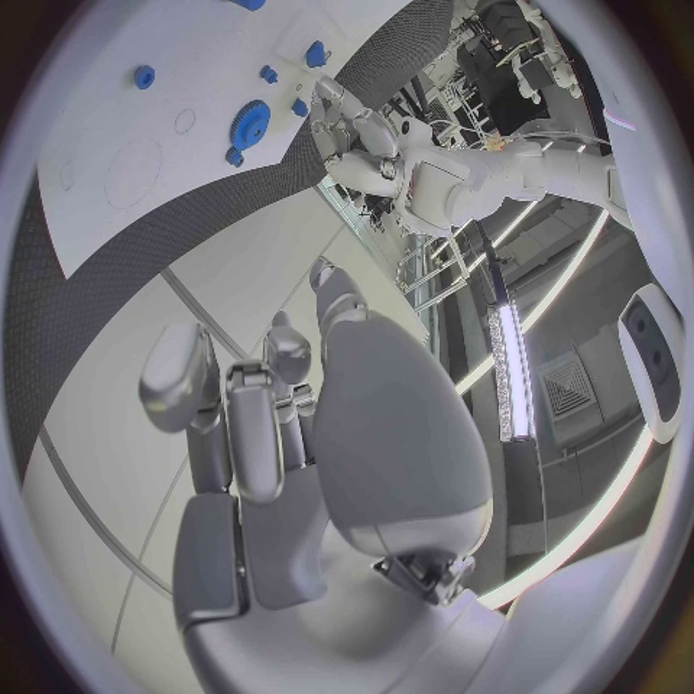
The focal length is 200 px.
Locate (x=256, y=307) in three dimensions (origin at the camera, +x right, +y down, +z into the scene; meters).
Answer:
(-0.439, -0.163, 0.969)

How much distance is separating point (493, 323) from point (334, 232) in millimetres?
1057

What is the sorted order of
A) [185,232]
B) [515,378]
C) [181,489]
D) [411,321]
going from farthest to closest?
[411,321]
[181,489]
[515,378]
[185,232]

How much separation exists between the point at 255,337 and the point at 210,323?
240 millimetres

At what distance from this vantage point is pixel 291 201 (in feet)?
3.484

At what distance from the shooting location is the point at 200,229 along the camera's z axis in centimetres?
27.9

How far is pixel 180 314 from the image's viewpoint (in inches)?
29.53

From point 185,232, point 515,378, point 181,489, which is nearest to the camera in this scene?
point 185,232

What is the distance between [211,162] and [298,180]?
1.189ft

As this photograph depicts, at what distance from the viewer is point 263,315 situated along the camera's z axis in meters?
0.991

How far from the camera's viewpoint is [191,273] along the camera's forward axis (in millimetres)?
782

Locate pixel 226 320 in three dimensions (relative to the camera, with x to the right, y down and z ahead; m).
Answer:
(-0.567, -0.102, 0.876)

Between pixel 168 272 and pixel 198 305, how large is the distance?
21.8 cm

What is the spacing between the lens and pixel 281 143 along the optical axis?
10.89 inches

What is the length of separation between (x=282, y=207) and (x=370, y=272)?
2.293 ft

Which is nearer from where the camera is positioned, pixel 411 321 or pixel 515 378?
pixel 515 378

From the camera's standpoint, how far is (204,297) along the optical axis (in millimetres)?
818

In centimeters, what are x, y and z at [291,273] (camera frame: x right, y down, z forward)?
(-28.1, -33.3, 108.1)

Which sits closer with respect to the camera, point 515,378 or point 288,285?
point 515,378

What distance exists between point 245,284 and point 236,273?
6.4 centimetres

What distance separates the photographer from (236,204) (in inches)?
12.94

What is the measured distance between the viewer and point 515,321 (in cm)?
47.9
